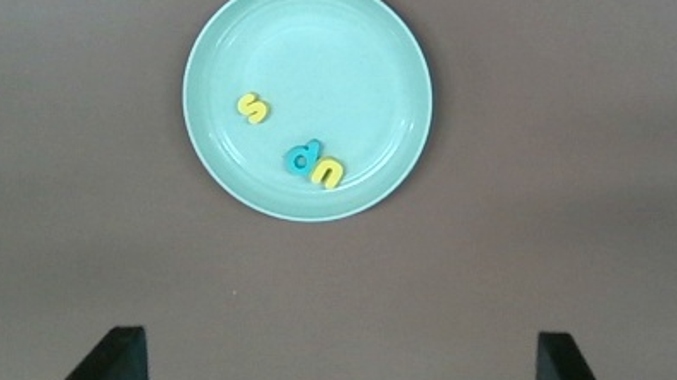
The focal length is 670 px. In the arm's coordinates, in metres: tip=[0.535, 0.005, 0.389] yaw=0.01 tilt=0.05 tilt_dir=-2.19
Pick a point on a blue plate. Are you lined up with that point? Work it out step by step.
Blue plate: at (312, 43)
Spot straight below the gripper: (387, 104)
Gap right in the image ≈ -0.060 m
Gap up in the image ≈ 0.051 m
Image right, in the arm's axes = (cos(yaw), sin(yaw)) = (cos(0.01), sin(0.01)) = (1.000, 0.010)
Image up, in the arm's axes = (-sin(yaw), cos(yaw)) = (-0.010, 1.000)
Move = gap right × image right + gap up × image up = -0.060 × (1.000, 0.010) + 0.051 × (-0.010, 1.000) = (-0.061, 0.050) m
New position = tip + move = (0.535, 0.005) + (-0.061, 0.050) = (0.474, 0.055) m
Length of the move = √((-0.061)² + 0.050²) = 0.079 m
Lined up (within 0.02 m)? 0.079 ≥ 0.02, so no
